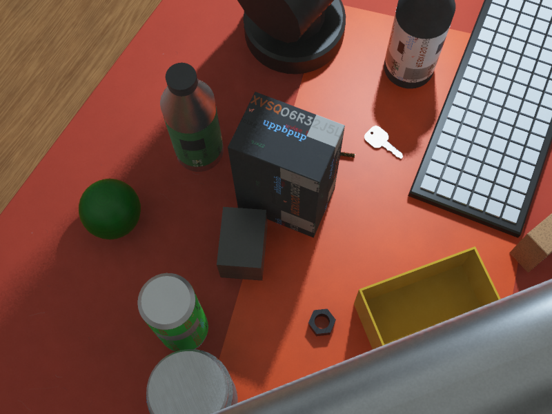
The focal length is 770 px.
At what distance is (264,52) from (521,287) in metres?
0.396

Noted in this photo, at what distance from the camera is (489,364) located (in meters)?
0.226

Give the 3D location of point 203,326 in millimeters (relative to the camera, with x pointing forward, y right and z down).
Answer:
(783, -74, 122)

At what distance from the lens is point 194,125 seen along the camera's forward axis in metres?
0.778

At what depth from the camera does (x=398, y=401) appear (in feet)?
0.740

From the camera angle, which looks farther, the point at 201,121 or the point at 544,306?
the point at 201,121

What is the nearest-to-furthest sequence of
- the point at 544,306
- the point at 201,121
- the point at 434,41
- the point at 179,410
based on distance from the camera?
the point at 544,306 < the point at 179,410 < the point at 201,121 < the point at 434,41

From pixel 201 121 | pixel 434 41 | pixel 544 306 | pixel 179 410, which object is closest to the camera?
pixel 544 306

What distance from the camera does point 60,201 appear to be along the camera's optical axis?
2.879ft

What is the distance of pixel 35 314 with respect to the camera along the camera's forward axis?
2.730 ft

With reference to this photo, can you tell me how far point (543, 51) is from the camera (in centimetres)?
91.7

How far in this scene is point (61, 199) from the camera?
879 millimetres

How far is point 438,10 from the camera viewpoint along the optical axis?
0.788 m

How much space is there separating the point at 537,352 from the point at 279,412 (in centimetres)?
7.9

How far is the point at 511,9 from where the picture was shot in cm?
94.1

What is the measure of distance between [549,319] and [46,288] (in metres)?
0.700

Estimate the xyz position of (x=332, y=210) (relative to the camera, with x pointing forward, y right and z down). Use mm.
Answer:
(869, 64, 4)

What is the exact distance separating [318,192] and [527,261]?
261 mm

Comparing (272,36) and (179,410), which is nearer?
(179,410)

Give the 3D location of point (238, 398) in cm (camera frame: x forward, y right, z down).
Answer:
(79.8, -3.9, 20.0)

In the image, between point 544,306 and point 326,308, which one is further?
point 326,308

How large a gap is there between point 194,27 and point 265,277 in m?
0.334

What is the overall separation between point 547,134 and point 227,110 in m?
0.374
